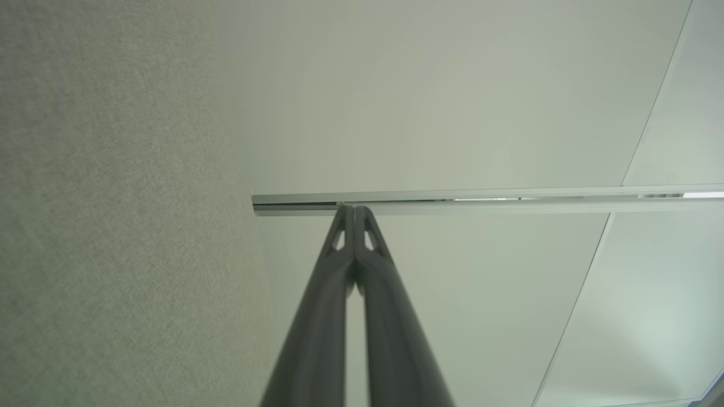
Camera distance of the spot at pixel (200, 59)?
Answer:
28.9 cm.
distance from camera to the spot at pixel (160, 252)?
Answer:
21.2 cm.
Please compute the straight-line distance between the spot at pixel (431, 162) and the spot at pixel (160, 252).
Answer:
61.4 cm.
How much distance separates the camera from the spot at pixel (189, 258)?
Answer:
24.9 cm.
